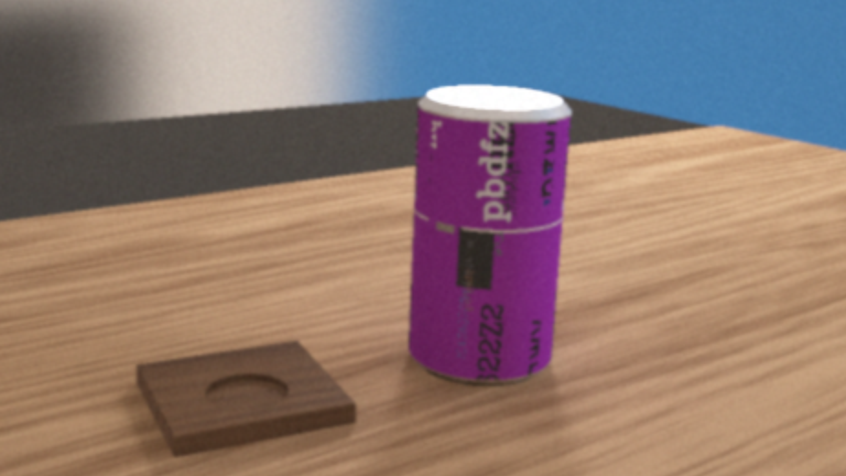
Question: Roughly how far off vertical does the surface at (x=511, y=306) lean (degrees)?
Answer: 0°

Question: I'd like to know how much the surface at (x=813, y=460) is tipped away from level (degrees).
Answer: 0°

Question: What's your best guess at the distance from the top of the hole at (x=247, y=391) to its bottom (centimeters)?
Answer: 0.3cm

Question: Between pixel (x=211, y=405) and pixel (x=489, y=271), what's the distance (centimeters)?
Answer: 12.4cm

